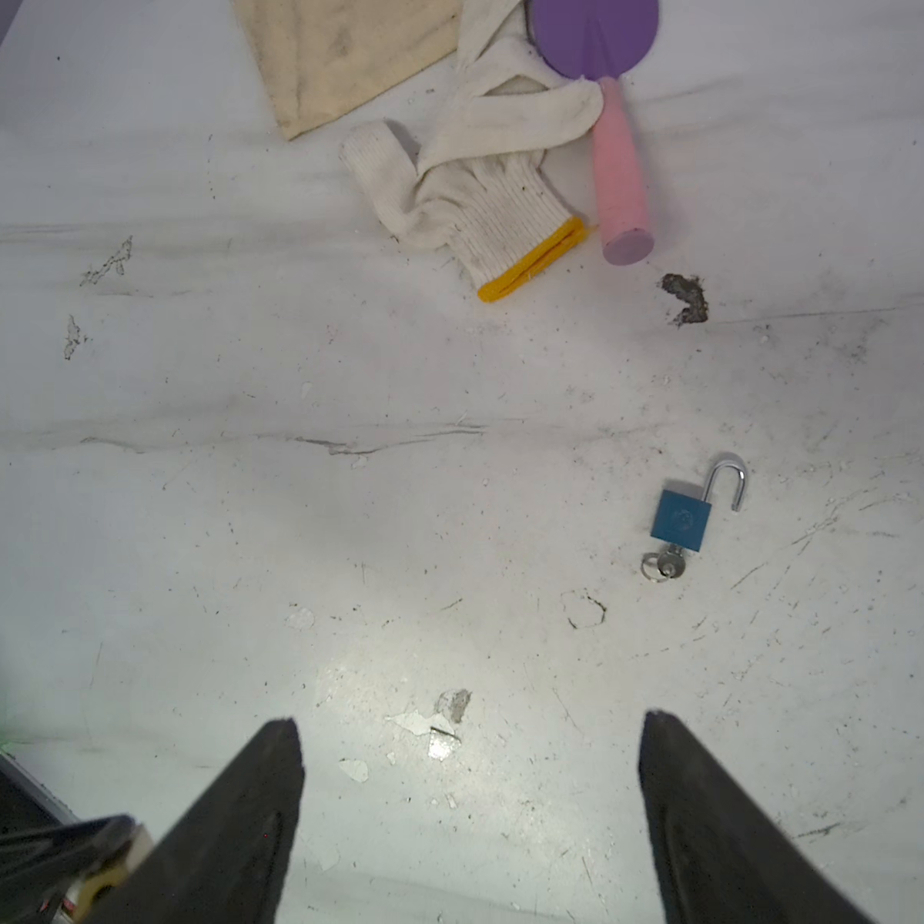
Question: Is the strip of image to the left of the blue padlock wider than the strip to its right?
Answer: Yes.

Question: If you nudge a selection box from the blue padlock to the white glove on this image using arrow keys, do you press left or right?
Answer: Left.

Question: Relative to the purple shovel, is a rightward gripper move in the camera view a move away from or toward it?
Answer: Toward.

